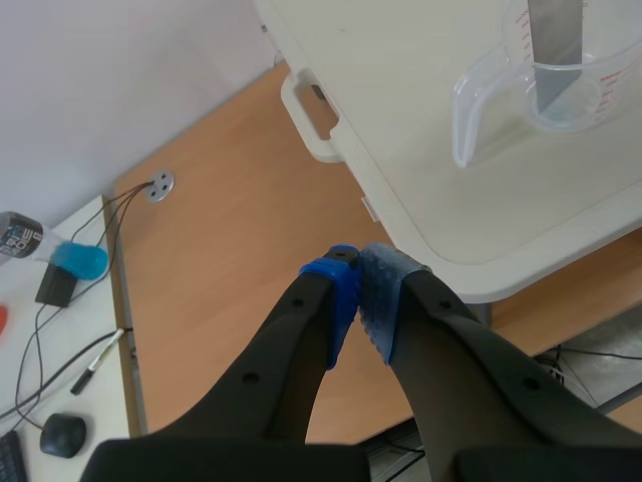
- What is the depth value of the surface at (x=14, y=227)? No need to be exact. Write numbers in words.
- Sixty-two centimetres
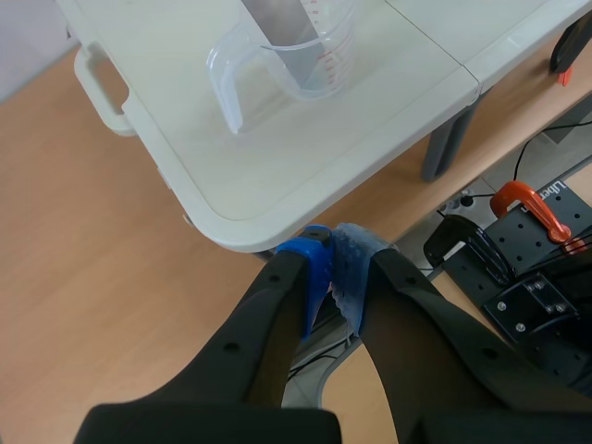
- What is the depth value of the orange clamp seen at (x=523, y=199)? No need to be exact. Write numbers in words.
- Forty-five centimetres
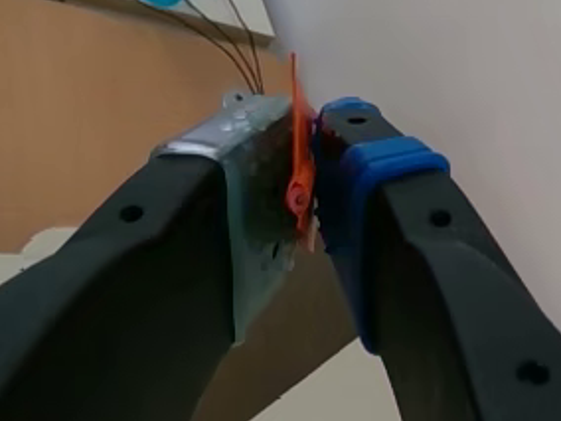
- What is the depth value of the orange handle seen at (x=303, y=198)? No need to be exact. Write numbers in words.
- Twelve centimetres
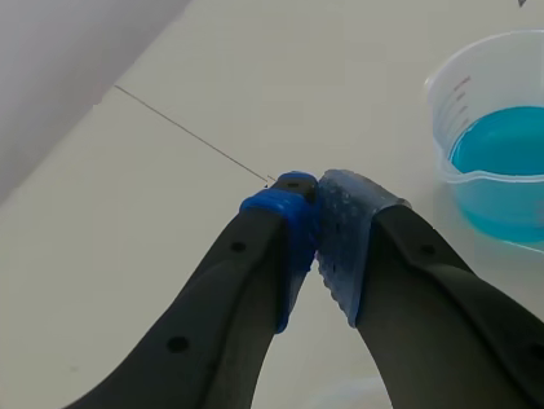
- What is the depth value of the surface at (x=433, y=391)? No need to be exact. Write numbers in words.
- Seven centimetres
